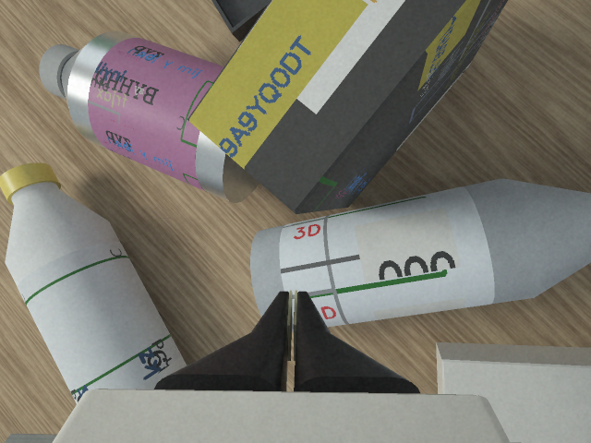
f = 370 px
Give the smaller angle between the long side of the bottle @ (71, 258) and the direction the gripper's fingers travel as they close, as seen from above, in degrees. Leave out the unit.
58
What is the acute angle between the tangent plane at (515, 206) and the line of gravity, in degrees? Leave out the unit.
55
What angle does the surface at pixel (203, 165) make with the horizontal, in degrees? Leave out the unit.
33
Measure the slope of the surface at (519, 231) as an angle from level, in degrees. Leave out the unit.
13
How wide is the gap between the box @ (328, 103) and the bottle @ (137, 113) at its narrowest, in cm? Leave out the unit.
1.7
